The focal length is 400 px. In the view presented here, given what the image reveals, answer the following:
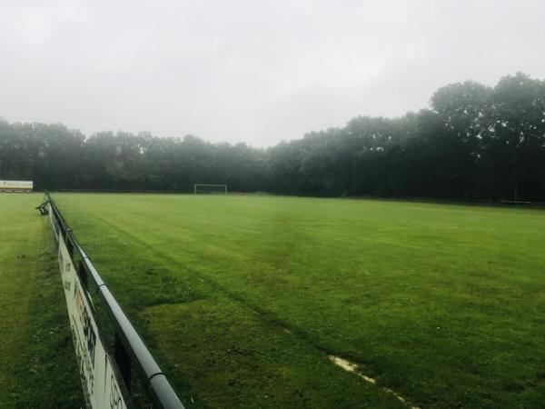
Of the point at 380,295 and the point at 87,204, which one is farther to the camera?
the point at 87,204

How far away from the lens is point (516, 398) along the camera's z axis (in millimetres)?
3439

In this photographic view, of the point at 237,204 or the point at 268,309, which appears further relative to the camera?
the point at 237,204

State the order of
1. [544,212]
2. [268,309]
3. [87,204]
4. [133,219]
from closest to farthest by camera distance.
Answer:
[268,309] < [133,219] < [87,204] < [544,212]

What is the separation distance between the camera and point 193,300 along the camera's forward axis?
20.0 feet

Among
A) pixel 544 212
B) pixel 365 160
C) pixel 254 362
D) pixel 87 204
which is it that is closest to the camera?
pixel 254 362

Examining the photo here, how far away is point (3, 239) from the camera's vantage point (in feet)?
39.8

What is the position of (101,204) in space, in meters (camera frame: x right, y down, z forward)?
(-12.98, 0.03, 30.30)

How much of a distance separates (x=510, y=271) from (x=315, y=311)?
17.9ft

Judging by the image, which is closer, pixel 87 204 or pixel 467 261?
pixel 467 261

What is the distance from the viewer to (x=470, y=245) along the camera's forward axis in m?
12.3

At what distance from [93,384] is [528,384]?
374cm

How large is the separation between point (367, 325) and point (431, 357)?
100 centimetres

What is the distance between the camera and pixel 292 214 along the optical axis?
82.5 feet

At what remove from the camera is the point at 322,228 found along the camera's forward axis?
1638 centimetres

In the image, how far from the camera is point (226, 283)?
7.11m

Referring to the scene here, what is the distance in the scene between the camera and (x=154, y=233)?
13984mm

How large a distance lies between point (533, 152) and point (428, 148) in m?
13.7

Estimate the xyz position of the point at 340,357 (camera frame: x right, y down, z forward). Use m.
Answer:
(0.71, 1.61, 4.20)

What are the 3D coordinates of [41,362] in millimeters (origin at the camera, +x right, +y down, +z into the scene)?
(-2428, 1656, 4199)

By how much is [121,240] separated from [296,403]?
32.9 feet

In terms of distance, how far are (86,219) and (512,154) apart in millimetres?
48367

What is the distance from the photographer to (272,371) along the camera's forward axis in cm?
388
